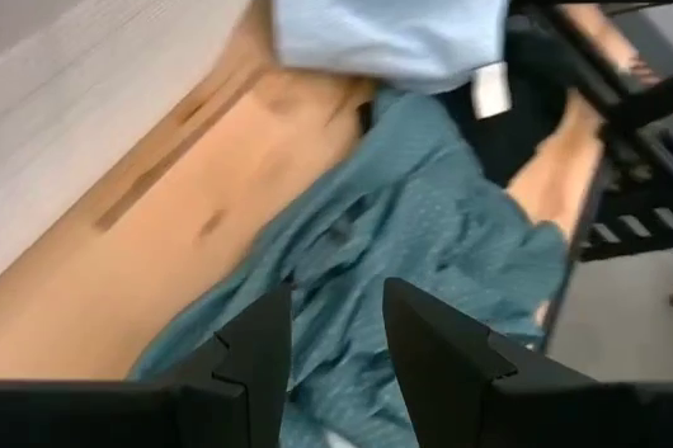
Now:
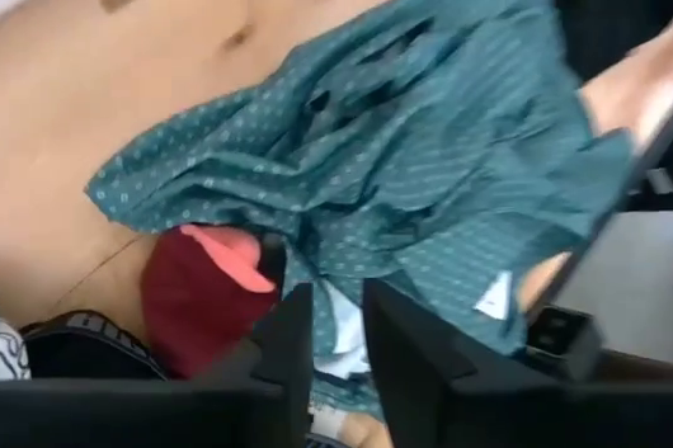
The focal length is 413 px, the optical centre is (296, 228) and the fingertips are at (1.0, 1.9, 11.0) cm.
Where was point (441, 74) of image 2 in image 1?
[382, 244]
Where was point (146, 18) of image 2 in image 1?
[132, 227]
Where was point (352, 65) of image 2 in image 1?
[309, 245]
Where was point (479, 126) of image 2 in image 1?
[424, 265]
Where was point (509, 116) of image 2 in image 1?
[448, 247]
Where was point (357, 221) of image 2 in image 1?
[339, 374]
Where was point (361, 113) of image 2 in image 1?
[324, 284]
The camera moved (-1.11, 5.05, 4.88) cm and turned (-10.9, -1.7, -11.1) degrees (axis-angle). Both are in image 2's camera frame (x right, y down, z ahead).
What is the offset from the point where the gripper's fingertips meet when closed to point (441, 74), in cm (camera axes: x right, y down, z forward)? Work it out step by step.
Match in image 1: (382, 244)
Lens distortion: small
Without the rotation = (382, 244) rotated by (10.9, 1.7, 11.1) degrees = (398, 183)
Disparity in y = 183 − 74 = 109 px
Pixels from centre = 183 − 228 = -45 px
Depth = (focal length × move down − pixels from centre × move ahead) / disparity = (413 × 5.05 − (-45) × 4.88) / 109 = (2085.65 − (-219.6)) / 109 = 2305.25 / 109 = 21.1 cm
Right of the camera = (x − centre x) × depth / focal length = (441 − 296) × 21.1 / 413 = 7.4 cm
Down from the camera = (y − centre y) × depth / focal length = (74 − 228) × 21.1 / 413 = -7.9 cm
Offset = (right, down, depth) − fingertips = (7.4, -7.9, 21.1) − (1.0, 1.9, 11.0) = (6.4, -9.8, 10.1) cm
Is that point where the fingertips would close? no
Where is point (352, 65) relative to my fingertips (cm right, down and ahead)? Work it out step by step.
Match in image 1: (309, 245)
Lens distortion: small
Without the rotation = (309, 245) rotated by (10.9, 1.7, 11.1) degrees = (326, 170)
Disparity in y = 170 − 65 = 105 px
Pixels from centre = 170 − 228 = -58 px
Depth = (focal length × move down − pixels from centre × move ahead) / disparity = (413 × 5.05 − (-58) × 4.88) / 105 = (2085.65 − (-283.04)) / 105 = 2368.69 / 105 = 22.6 cm
Right of the camera = (x − centre x) × depth / focal length = (352 − 296) × 22.6 / 413 = 3.1 cm
Down from the camera = (y − centre y) × depth / focal length = (65 − 228) × 22.6 / 413 = -8.9 cm
Offset = (right, down, depth) − fingertips = (3.1, -8.9, 22.6) − (1.0, 1.9, 11.0) = (2.1, -10.8, 11.6) cm
Is that point where the fingertips would close? no
